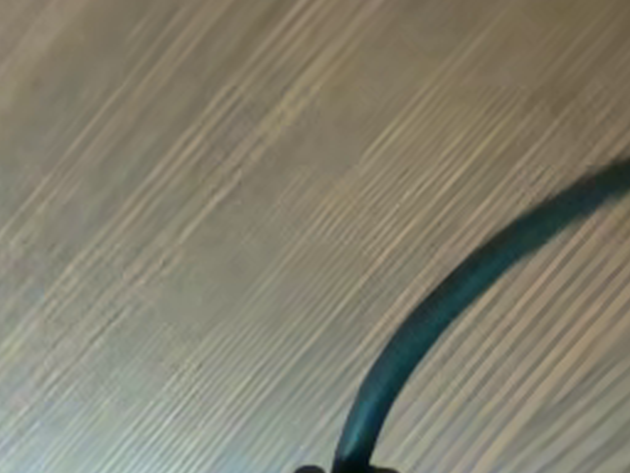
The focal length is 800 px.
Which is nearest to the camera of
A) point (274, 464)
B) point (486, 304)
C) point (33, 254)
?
point (486, 304)

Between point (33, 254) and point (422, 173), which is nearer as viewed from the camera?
point (422, 173)

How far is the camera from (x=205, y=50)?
0.772ft

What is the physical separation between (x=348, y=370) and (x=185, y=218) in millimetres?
66

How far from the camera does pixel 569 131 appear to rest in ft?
0.61

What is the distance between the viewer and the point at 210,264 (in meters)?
0.23

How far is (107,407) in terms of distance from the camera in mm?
236

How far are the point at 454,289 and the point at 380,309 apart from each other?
2.0 centimetres

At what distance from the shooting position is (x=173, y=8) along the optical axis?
0.24 meters

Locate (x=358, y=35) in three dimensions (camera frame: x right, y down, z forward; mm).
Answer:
(12, -54, 213)

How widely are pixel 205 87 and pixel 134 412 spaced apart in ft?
0.31

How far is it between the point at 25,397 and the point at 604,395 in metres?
0.17

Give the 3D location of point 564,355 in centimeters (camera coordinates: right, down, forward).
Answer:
(5.7, 2.7, 18.0)

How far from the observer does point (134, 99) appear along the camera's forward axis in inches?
9.65

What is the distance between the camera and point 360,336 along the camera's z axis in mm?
202

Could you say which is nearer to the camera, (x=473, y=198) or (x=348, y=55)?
(x=473, y=198)

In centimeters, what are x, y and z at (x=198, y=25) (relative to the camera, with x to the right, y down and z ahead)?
(-3.4, -6.3, 23.7)

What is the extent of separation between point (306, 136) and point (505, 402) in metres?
0.09

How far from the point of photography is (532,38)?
0.627 feet

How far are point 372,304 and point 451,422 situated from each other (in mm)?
35

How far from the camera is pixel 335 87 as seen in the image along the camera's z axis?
21.4 cm

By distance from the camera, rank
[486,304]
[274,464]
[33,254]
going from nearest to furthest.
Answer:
[486,304] → [274,464] → [33,254]

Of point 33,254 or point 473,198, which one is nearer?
point 473,198
